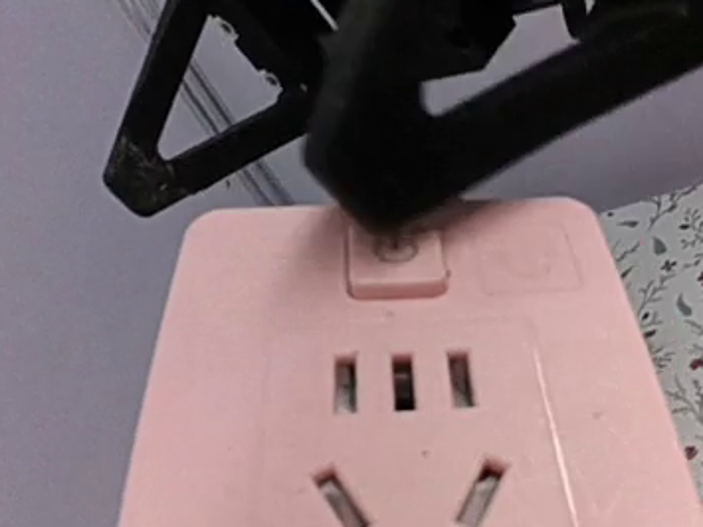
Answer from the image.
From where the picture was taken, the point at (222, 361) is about 7.7 cm away.
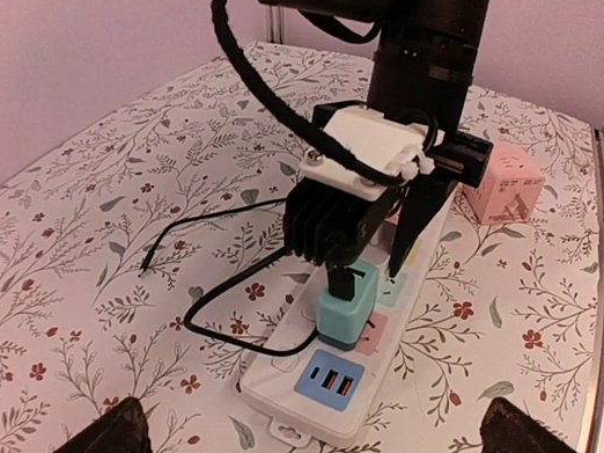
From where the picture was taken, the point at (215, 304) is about 30.9 cm away.
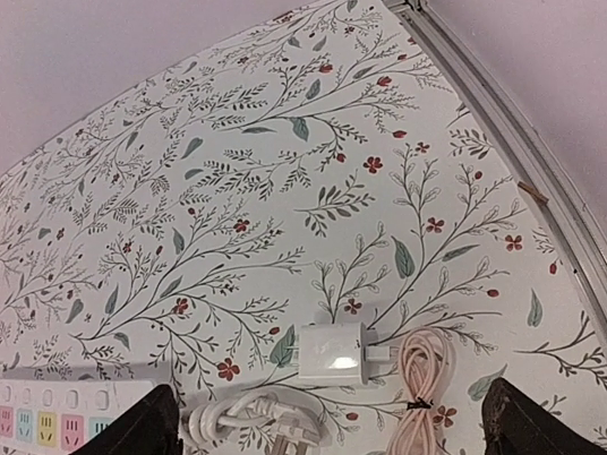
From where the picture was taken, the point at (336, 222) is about 31.2 cm away.
